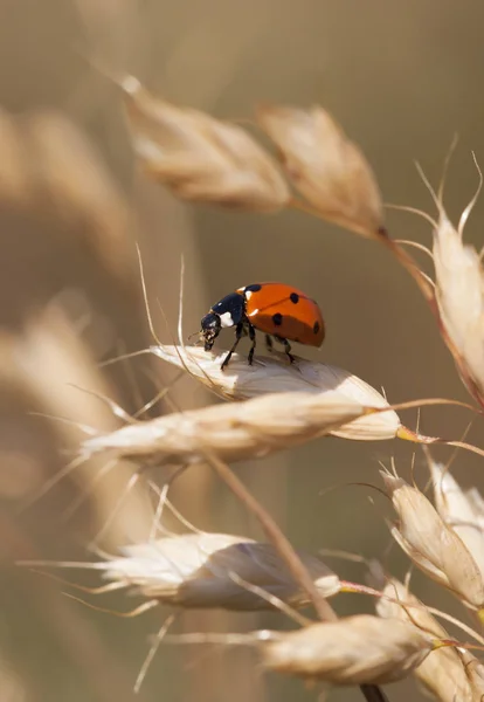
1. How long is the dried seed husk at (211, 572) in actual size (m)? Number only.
0.020
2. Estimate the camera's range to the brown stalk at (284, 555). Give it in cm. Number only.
7.9
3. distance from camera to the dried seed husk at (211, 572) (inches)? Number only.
3.5
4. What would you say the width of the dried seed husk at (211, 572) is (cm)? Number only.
0.5
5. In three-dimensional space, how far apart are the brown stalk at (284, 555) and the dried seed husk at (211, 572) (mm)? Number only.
12
